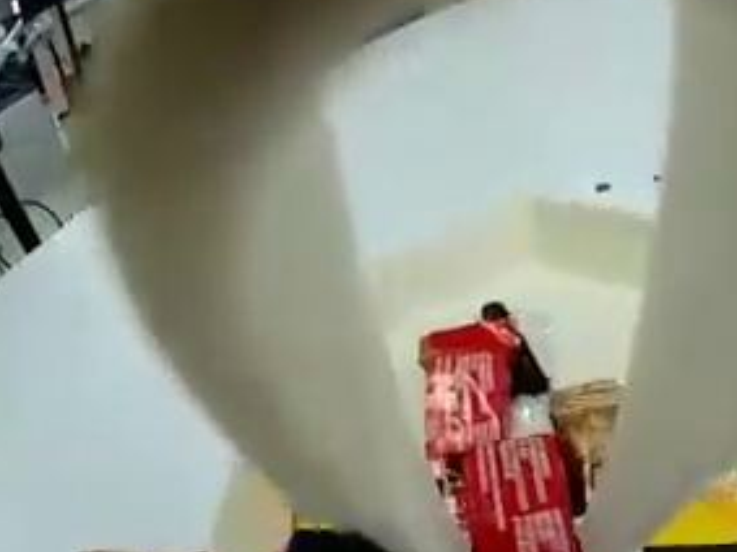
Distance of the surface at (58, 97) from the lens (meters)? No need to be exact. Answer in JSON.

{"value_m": 3.92}

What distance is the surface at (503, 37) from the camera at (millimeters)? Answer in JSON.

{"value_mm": 578}

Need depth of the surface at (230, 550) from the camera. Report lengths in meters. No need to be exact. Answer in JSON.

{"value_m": 0.15}

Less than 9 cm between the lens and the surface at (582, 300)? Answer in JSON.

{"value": false}

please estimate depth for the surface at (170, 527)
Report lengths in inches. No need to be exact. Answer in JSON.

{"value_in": 8}

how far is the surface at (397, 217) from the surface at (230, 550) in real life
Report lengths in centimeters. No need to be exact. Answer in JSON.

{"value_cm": 22}

